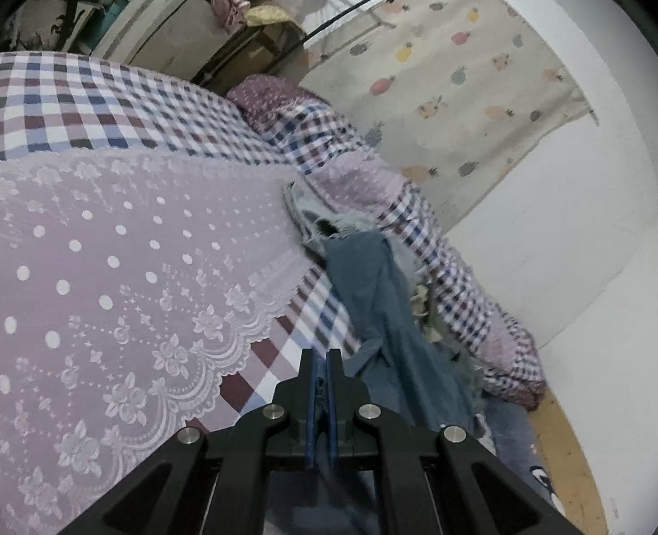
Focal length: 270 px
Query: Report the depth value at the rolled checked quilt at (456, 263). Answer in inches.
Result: 36.8 inches
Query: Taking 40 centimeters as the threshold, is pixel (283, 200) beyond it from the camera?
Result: yes
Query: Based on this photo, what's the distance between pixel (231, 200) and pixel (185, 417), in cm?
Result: 29.5 centimeters
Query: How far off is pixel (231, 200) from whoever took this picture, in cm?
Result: 35.2 centimeters
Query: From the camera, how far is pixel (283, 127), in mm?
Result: 736 millimeters
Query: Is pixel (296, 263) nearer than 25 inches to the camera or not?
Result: yes
